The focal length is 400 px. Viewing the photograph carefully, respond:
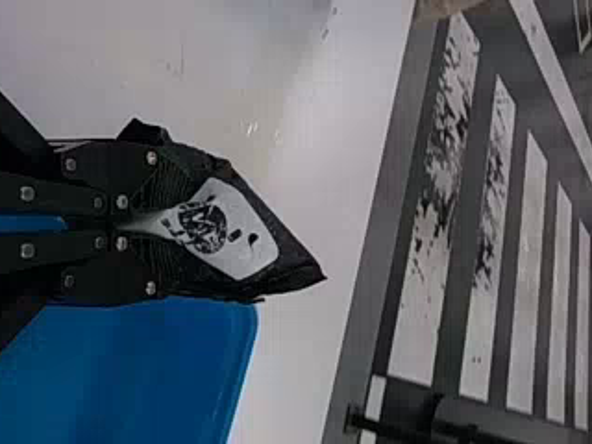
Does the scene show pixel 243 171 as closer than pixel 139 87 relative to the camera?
No

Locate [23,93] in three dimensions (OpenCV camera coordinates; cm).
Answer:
(-16.6, -7.9, 25.6)

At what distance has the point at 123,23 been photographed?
0.301 m

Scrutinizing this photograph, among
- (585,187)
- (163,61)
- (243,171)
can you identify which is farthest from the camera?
(585,187)

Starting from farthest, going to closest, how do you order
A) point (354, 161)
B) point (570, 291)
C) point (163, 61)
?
point (570, 291) > point (354, 161) > point (163, 61)

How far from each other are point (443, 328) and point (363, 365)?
2.199 ft

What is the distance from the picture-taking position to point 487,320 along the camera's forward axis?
246.1 centimetres

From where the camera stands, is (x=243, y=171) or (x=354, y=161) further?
(x=354, y=161)

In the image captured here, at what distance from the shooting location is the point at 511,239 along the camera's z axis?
111.64 inches

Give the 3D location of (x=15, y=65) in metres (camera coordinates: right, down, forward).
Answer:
(-0.169, -0.095, 0.255)

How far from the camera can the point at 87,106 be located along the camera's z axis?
0.280 m

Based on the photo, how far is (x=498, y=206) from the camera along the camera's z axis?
8.810 feet

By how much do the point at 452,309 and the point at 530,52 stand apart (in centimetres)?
266.7

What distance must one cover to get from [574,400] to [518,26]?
360.1 cm

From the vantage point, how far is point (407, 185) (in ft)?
6.297

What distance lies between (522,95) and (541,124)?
506mm

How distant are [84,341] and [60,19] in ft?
0.703

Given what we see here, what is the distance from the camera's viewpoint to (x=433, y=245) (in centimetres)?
205.3

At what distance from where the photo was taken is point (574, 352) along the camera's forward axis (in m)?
3.887

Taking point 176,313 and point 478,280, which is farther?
point 478,280

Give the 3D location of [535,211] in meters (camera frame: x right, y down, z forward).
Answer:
(2.042, -0.086, 3.260)

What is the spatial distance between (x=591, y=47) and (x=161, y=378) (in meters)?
7.252

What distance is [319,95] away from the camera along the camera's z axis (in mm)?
435
